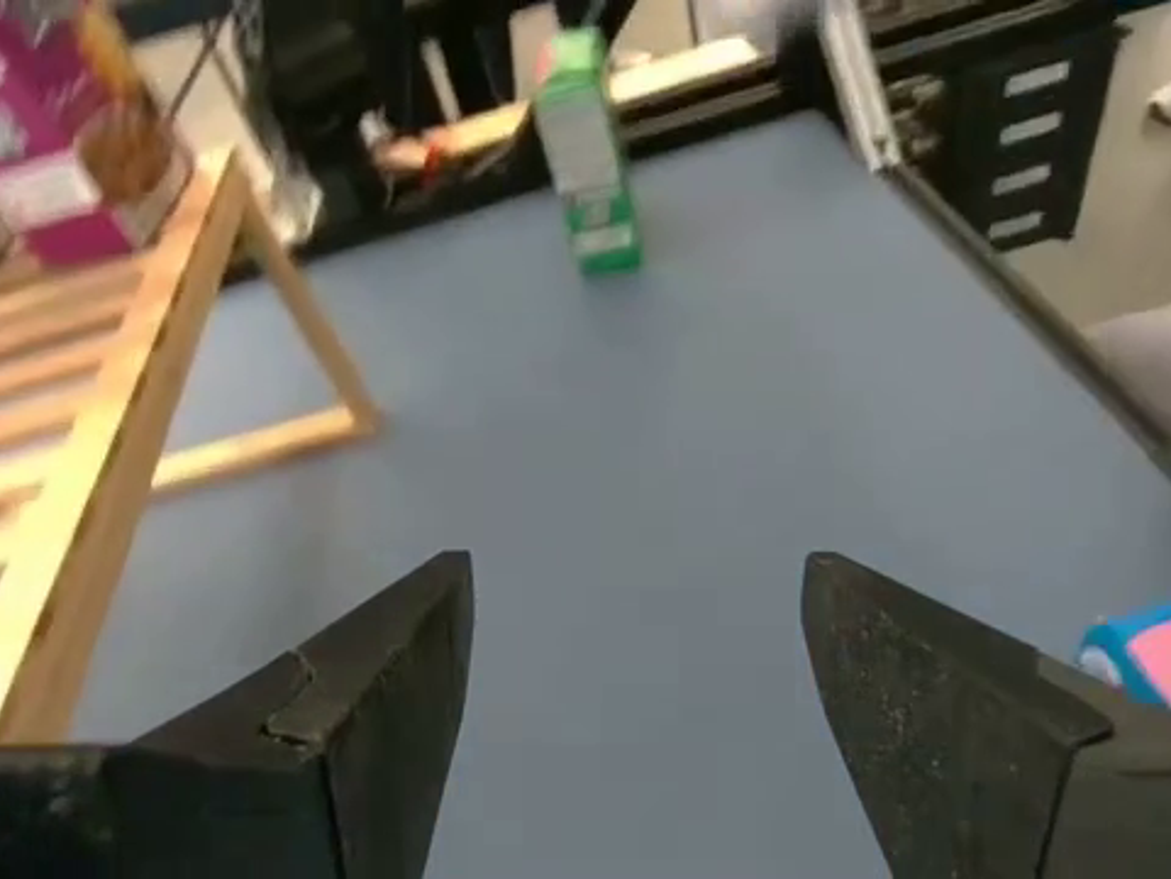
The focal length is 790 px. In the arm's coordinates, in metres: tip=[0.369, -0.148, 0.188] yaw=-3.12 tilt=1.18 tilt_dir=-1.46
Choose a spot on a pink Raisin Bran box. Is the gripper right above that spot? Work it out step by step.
Pink Raisin Bran box: pixel (15, 74)
Where the gripper would land: below the picture
Offset right in the picture ≈ -0.181 m
Offset up in the picture ≈ 0.197 m
Picture right, in the arm's axes = (cos(yaw), sin(yaw)) = (cos(-3.12), sin(-3.12)) = (-1.000, -0.022)
Picture up, in the arm's axes = (-sin(yaw), cos(yaw)) = (0.022, -1.000)
Move = offset right · picture right + offset up · picture up = -0.181 · (-1.000, -0.022) + 0.197 · (0.022, -1.000) = (0.185, -0.193) m
Target = tip + move = (0.369, -0.148) + (0.185, -0.193) = (0.554, -0.341) m
Distance to move = √(0.185² + (-0.193)²) = 0.267 m
Lined up (within 0.02 m)? 0.267 ≥ 0.02, so no
